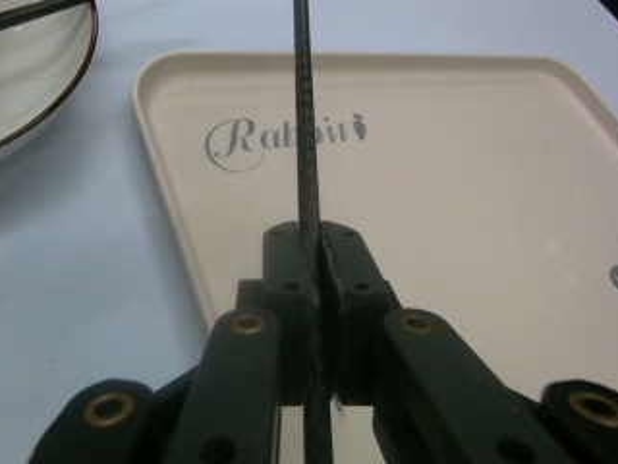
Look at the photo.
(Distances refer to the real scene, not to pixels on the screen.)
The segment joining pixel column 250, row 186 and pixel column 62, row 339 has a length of 10.0 cm.
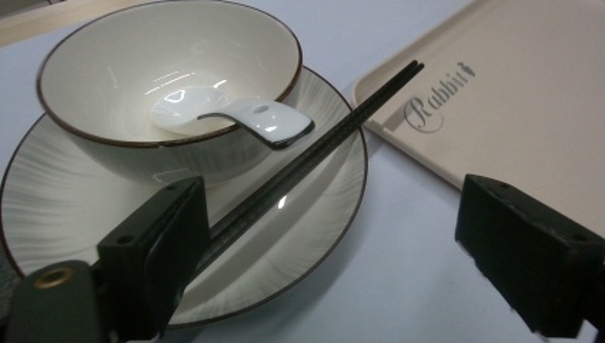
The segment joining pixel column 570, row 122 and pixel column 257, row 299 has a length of 26.7 cm.
